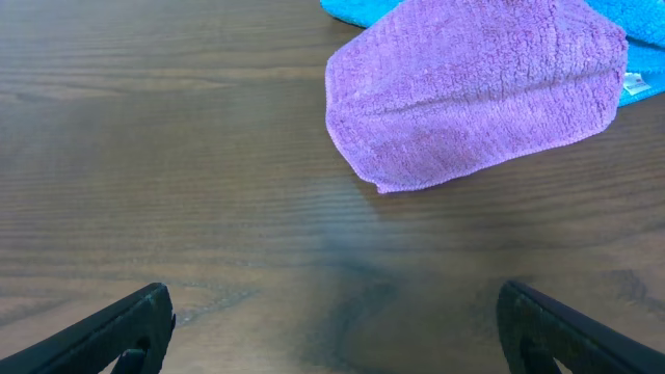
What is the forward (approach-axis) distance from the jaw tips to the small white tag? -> ~18.9 centimeters
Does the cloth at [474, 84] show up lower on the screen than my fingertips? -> no
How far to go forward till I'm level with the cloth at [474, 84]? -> ~14.9 centimeters
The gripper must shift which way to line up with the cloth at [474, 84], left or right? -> right
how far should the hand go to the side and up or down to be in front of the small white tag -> right 22.8 centimeters; up 3.6 centimeters
